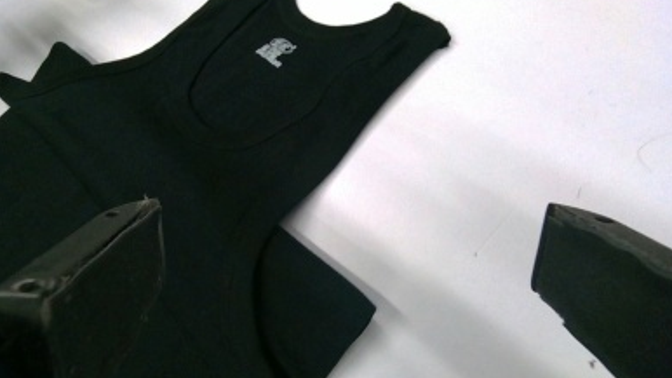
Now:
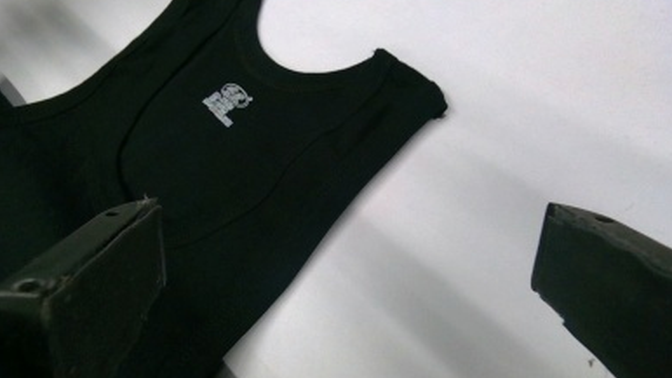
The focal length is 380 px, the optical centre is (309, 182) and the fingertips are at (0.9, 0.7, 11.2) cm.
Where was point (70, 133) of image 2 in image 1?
[148, 80]
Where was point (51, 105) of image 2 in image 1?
[130, 62]
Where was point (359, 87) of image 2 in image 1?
[381, 31]
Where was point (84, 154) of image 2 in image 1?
[161, 93]
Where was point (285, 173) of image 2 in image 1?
[327, 93]
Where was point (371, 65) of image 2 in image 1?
[389, 16]
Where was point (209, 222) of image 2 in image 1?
[269, 130]
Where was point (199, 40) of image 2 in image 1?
[249, 10]
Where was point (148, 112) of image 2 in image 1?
[212, 61]
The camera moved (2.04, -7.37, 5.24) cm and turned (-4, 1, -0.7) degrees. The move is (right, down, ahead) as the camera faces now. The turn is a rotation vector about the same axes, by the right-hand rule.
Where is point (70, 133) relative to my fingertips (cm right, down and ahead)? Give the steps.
Match in image 1: (148, 80)
Lens distortion: small
With the camera's turn undone = (148, 80) rotated by (4, -1, 0.7) degrees = (138, 48)
Shift in y = 48 - 133 = -85 px
Pixels from centre = 48 - 182 = -134 px
Depth = (focal length * move down - pixels from centre * move ahead) / shift = (380 * (-7.37) - (-134) * 5.24) / (-85) = (-2800.6 - (-702.16)) / (-85) = -2098.44 / (-85) = 24.7 cm
Right of the camera ~ -15.7 cm
Down from the camera ~ -3.2 cm
Offset = (right, down, depth) - fingertips = (-15.7, -3.2, 24.7) - (0.9, 0.7, 11.2) = (-16.6, -3.9, 13.5) cm
If I closed now, would that point be between the fingertips? no
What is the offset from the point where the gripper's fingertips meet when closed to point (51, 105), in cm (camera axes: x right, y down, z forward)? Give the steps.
Match in image 1: (130, 62)
Lens distortion: small
With the camera's turn undone = (130, 62) rotated by (4, -1, 0.7) degrees = (119, 29)
Shift in y = 29 - 105 = -76 px
Pixels from centre = 29 - 182 = -153 px
Depth = (focal length * move down - pixels from centre * move ahead) / shift = (380 * (-7.37) - (-153) * 5.24) / (-76) = (-2800.6 - (-801.72)) / (-76) = -1998.88 / (-76) = 26.3 cm
Right of the camera ~ -18.1 cm
Down from the camera ~ -5.4 cm
Offset = (right, down, depth) - fingertips = (-18.1, -5.4, 26.3) - (0.9, 0.7, 11.2) = (-19.0, -6.1, 15.1) cm
If I closed now, would that point be between the fingertips? no
